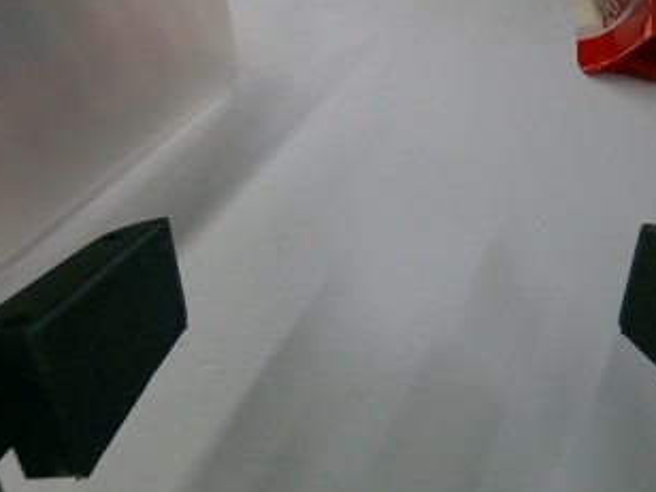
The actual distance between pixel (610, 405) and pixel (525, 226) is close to 5.8 centimetres.
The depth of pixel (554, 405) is 11.6 centimetres.
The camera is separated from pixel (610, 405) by 11.5 centimetres.
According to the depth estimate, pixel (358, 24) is 20.2 centimetres from the camera.
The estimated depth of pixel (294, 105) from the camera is 18.1 centimetres.
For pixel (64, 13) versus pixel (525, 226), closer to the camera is pixel (64, 13).
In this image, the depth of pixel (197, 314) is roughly 14.2 centimetres.
